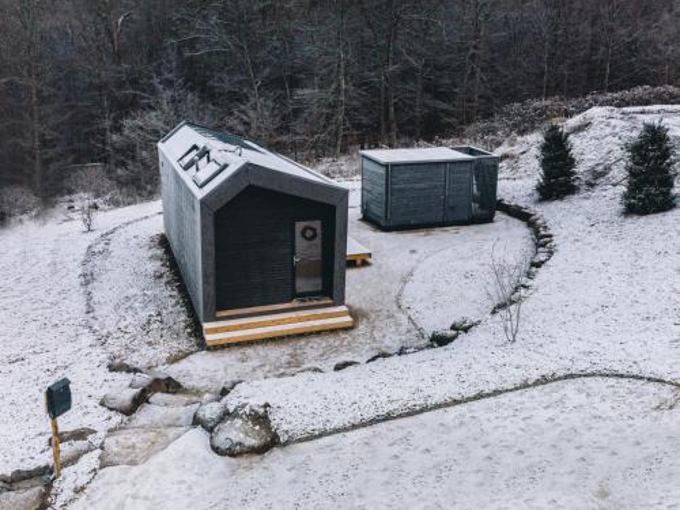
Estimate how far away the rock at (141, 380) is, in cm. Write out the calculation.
Endpoints: (130, 380), (152, 380)
True size ≈ 33.8 cm
Size in pixels = 152 - 130 = 22 px
Focal length ≈ 640 px
Depth = focal length * true size / size in pixels = 640 * 33.8 / 22 = 983.3 cm
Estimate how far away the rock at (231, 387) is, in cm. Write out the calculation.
Endpoints: (219, 396), (240, 379)
True size ≈ 40.2 cm
Size in pixels = sqrt((240 - 219)^2 + (396 - 379)^2) = 27 px
Depth = focal length * true size / size in pixels = 640 * 40.2 / 27 = 952.9 cm
